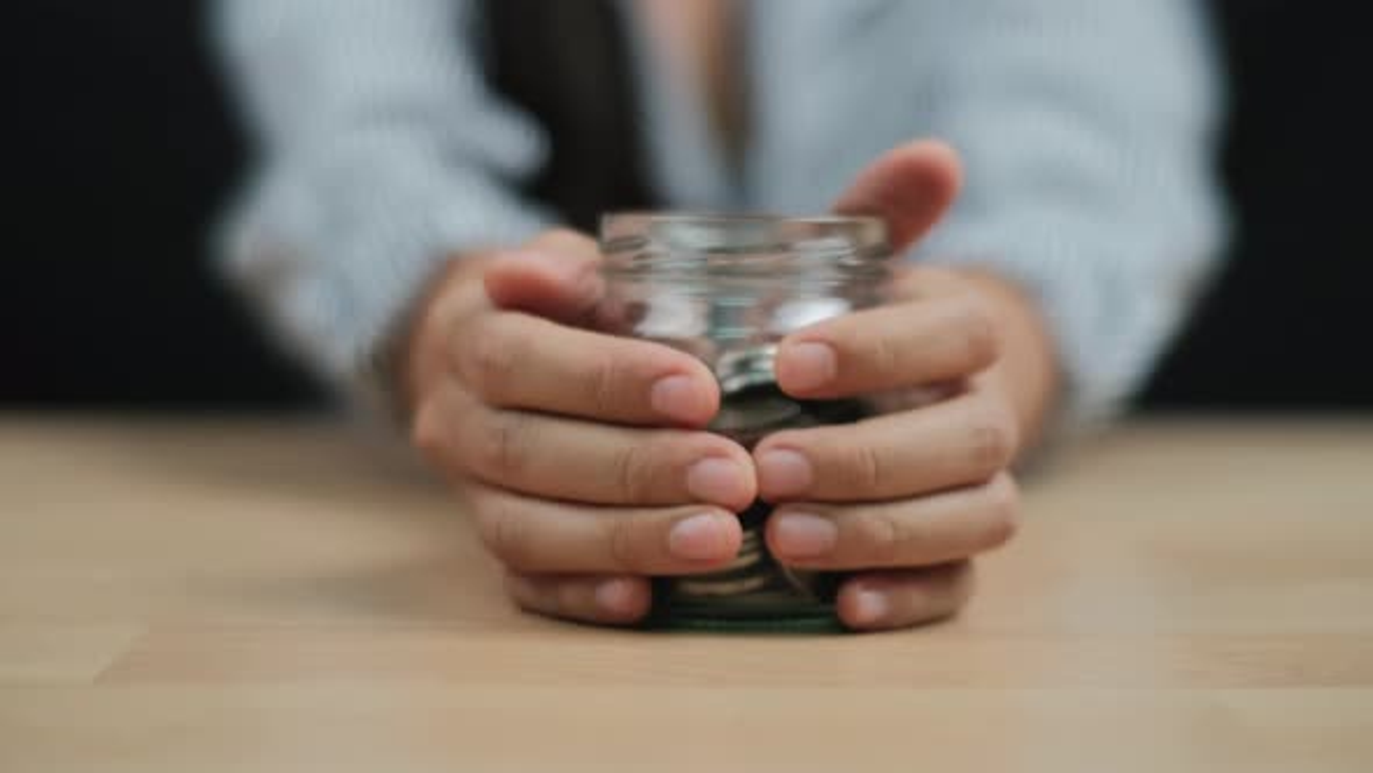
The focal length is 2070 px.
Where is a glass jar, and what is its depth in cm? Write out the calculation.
Pixel: (736, 341)
Opposite edges: (731, 215), (755, 629)
Apparent span = √((755 - 731)² + (629 - 215)²) = 415 px
True span ≈ 8.6 cm
Depth = focal length · true span / apparent span = 2070 · 8.6 / 415 = 42.9 cm
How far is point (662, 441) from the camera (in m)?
0.42
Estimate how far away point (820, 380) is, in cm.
41.1
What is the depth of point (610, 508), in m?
0.43
